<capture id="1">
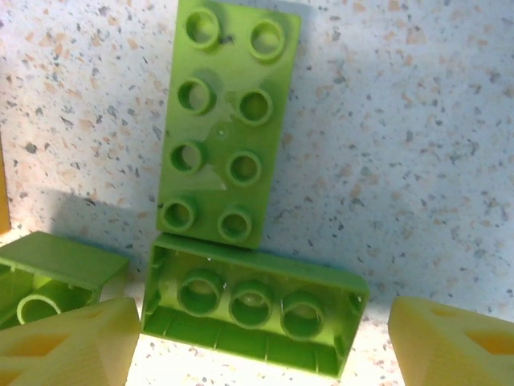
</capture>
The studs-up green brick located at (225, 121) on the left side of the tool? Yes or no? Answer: yes
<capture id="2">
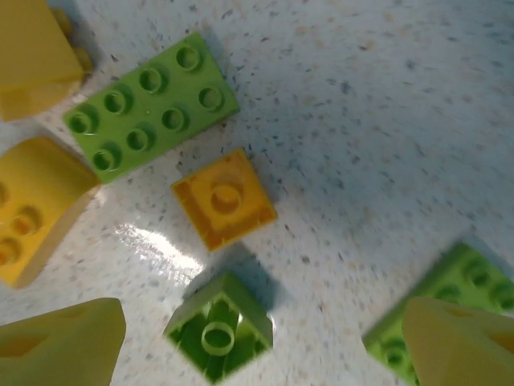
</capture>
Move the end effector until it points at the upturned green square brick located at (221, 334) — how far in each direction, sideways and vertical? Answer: 1.7 cm to the left, 3.5 cm down
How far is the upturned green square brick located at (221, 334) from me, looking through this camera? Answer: 12.8 cm
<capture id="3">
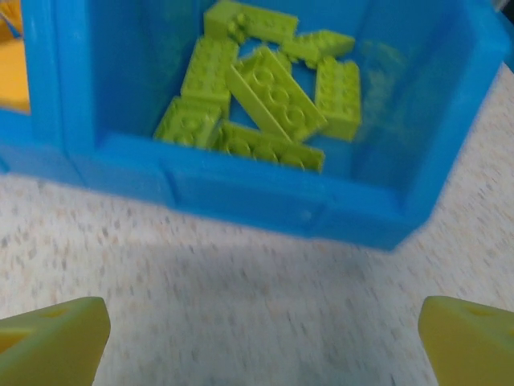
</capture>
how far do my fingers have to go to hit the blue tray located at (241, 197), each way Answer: 0.9 cm to the left, 1.0 cm up, 5.7 cm forward
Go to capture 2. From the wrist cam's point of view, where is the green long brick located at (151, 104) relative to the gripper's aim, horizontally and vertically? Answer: 4.3 cm to the left, 5.0 cm up
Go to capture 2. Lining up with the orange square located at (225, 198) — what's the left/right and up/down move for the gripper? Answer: 1.5 cm to the left, 1.5 cm up
